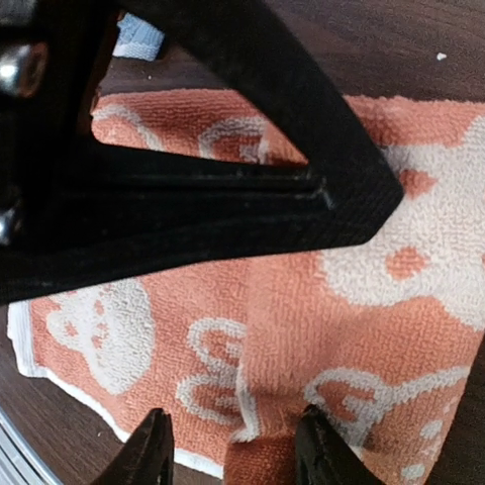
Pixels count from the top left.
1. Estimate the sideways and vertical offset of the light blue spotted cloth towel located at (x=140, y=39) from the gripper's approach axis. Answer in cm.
4.0 cm left / 11.6 cm up
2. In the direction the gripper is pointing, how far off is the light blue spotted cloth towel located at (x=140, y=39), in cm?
9.1 cm
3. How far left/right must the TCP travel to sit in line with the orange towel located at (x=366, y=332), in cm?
3.1 cm right
